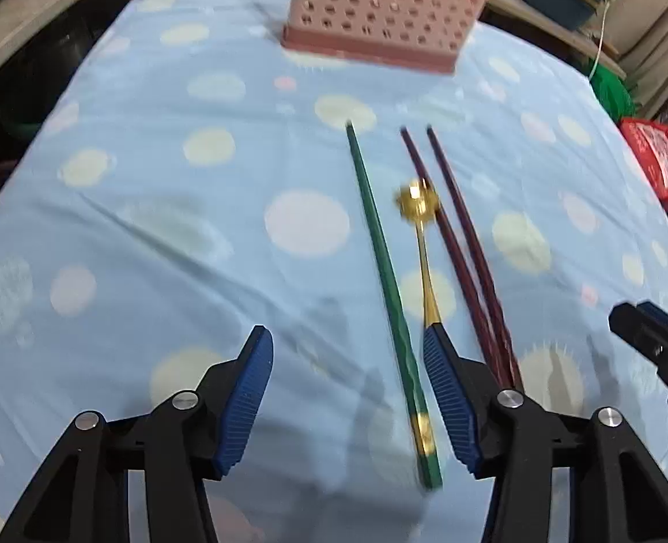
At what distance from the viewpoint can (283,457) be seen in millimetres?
143

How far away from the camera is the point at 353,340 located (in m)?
0.174

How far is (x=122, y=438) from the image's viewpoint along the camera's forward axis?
0.227ft

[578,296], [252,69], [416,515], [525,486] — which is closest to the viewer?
[525,486]

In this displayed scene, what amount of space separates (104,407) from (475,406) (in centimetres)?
15.6

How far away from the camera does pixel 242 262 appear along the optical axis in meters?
0.182

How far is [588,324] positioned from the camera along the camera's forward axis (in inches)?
8.13

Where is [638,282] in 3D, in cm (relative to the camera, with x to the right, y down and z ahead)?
(28.2, 1.9, 24.0)

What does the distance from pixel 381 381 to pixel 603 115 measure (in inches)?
21.66

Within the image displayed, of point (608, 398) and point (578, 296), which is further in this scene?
point (578, 296)

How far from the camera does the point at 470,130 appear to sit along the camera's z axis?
274mm

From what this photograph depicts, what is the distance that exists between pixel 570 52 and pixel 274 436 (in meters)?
1.060

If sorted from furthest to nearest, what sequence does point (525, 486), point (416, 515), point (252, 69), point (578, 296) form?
1. point (252, 69)
2. point (578, 296)
3. point (416, 515)
4. point (525, 486)

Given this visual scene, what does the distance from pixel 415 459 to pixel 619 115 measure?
1.171 metres

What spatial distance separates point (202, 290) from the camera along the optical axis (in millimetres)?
170

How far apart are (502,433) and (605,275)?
0.248 metres

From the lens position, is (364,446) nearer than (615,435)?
No

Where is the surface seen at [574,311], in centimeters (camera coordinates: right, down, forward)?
(17.0, 3.2, 20.9)

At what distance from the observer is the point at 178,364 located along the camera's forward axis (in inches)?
5.97

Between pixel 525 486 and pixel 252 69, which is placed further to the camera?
pixel 252 69

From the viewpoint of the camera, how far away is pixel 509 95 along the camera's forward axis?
32.7 centimetres

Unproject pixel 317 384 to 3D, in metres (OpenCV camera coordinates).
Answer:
(-0.008, 0.053, 0.161)

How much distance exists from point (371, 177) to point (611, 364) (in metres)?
0.224
